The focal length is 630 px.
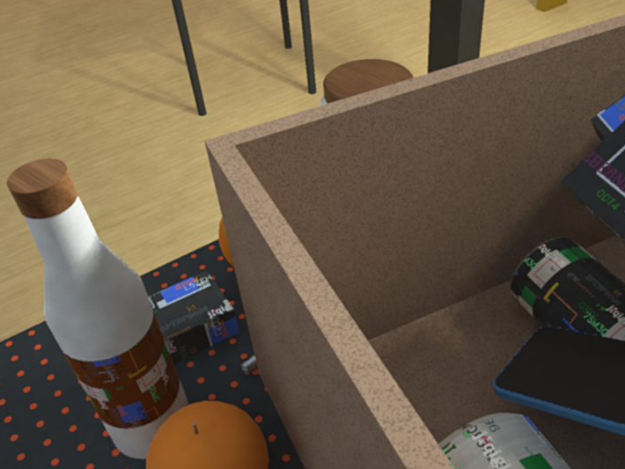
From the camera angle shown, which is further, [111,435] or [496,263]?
[496,263]

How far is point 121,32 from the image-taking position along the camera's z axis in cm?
269.5

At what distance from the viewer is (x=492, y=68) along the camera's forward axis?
400 millimetres

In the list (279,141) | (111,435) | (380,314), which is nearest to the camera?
(279,141)

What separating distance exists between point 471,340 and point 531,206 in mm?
118

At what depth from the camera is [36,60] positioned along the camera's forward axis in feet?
8.368

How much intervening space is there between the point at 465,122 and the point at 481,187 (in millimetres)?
65

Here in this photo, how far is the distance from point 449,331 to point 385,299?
0.219 ft

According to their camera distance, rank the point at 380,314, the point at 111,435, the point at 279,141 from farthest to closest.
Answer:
the point at 380,314 → the point at 111,435 → the point at 279,141

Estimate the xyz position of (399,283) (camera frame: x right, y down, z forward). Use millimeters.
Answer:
(68, 39, 490)

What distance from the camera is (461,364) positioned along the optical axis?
0.490 metres

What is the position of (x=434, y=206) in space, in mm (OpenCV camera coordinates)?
(88, -20, 454)

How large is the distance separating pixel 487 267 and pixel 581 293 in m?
0.089

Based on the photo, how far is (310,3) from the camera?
2.764 m

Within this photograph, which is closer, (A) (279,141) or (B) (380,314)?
(A) (279,141)

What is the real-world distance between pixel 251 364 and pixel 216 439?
0.391 feet

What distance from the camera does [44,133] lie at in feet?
6.928

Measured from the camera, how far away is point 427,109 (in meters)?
0.397

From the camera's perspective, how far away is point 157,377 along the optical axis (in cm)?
41.7

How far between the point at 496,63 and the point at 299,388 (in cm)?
23.7

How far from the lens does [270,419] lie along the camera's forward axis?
1.549 ft

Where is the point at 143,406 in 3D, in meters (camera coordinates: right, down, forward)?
(-0.112, 0.114, 0.419)

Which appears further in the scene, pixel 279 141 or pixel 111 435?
pixel 111 435
